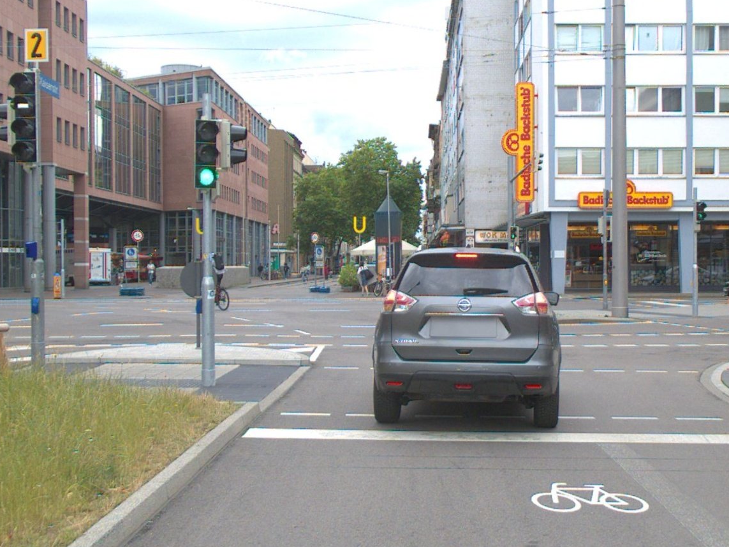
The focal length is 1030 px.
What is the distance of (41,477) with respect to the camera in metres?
6.02

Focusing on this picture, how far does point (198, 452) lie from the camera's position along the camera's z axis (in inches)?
307

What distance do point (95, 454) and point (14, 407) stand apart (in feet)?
2.46

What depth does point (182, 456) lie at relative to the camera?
299 inches

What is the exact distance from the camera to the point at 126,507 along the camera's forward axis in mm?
6080

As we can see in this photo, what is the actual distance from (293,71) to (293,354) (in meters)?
16.0

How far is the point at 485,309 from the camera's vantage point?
904 centimetres

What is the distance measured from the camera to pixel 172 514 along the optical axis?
639cm

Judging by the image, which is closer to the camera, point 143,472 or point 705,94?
point 143,472

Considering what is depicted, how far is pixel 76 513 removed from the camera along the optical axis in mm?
6081

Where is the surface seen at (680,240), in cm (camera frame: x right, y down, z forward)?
(1515, -151, 4857)

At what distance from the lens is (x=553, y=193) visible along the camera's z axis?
1904 inches

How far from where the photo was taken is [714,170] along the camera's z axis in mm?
48033

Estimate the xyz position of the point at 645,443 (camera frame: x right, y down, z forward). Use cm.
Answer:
(250, 145, 903)

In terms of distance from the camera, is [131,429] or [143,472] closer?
[143,472]

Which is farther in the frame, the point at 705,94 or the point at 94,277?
the point at 94,277

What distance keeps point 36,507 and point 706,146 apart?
153ft

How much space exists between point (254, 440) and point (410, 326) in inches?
65.8

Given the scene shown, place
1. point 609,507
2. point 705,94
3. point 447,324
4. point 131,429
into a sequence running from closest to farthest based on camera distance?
point 609,507 < point 131,429 < point 447,324 < point 705,94

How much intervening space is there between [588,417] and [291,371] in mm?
5330

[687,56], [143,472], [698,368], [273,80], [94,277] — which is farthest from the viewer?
[94,277]

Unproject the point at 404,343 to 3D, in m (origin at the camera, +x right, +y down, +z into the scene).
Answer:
(0.36, 0.59, 9.20)

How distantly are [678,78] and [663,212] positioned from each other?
6.12 meters
